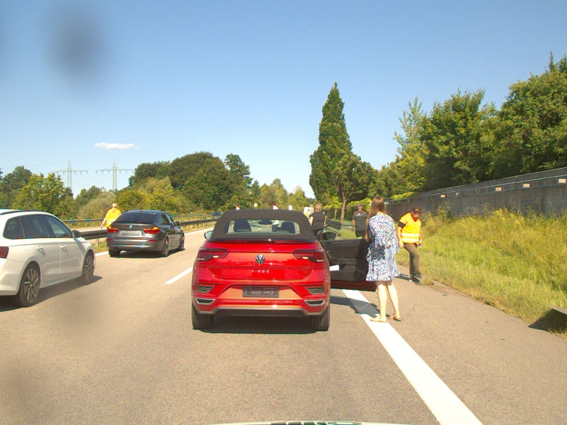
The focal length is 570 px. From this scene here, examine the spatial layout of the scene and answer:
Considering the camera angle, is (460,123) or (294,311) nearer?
(294,311)

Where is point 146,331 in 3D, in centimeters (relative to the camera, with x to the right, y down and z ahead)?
(-172, 143, 723)

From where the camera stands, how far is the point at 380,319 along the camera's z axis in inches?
319

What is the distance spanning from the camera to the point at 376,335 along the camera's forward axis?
716 centimetres

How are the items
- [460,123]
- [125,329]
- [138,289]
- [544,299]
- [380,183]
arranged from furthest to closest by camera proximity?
1. [380,183]
2. [460,123]
3. [138,289]
4. [544,299]
5. [125,329]

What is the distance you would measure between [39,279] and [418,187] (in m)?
33.0

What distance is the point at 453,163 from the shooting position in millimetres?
31572

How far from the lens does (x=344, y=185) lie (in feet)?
181

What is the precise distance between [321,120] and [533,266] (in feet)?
172

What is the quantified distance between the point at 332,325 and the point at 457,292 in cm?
455

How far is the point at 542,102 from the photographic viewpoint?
68.3ft

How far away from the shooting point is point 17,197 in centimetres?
7113

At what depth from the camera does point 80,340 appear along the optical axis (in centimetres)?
678

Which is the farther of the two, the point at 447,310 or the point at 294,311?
the point at 447,310

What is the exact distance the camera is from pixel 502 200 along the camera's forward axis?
2244 centimetres

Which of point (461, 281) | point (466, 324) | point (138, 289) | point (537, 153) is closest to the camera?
point (466, 324)

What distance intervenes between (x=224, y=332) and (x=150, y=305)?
111 inches

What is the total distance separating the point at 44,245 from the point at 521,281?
9100 millimetres

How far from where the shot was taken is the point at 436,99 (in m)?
30.4

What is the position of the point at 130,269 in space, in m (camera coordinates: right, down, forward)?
(-3.89, 1.39, 14.61)

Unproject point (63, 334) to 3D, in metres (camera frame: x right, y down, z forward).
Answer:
(-2.70, 1.43, 7.07)

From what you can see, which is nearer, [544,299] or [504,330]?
[504,330]

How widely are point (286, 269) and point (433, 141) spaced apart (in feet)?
80.9
